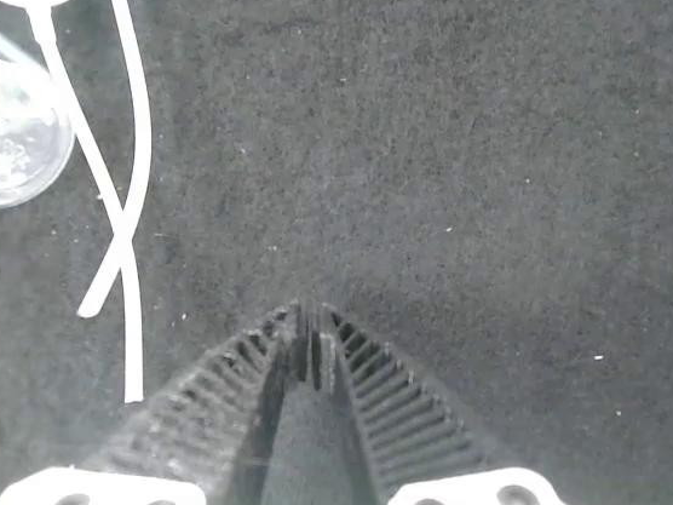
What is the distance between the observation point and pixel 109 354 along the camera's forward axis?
0.567 feet

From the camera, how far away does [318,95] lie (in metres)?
0.175

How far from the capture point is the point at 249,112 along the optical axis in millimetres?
175

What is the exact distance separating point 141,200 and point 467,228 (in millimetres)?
104

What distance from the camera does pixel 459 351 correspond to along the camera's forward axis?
175mm

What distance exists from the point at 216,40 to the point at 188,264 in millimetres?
73

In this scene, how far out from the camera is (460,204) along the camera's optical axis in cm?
17.4

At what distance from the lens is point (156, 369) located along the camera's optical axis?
0.570 feet

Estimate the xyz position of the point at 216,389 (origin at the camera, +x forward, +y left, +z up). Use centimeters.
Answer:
(10.2, 2.2, -2.5)

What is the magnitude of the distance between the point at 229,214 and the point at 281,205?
1.7cm

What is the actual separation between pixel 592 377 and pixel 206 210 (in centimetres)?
13.3

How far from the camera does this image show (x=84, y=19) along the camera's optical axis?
0.562ft

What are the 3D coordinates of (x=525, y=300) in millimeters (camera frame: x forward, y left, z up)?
(174, -60, -15)

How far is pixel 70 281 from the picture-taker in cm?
17.3

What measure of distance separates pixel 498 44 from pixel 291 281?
101mm

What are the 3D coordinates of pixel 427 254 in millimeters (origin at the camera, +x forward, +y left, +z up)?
(174, -29, -1)

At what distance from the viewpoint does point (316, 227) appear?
0.175 m

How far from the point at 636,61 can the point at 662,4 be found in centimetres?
2.1
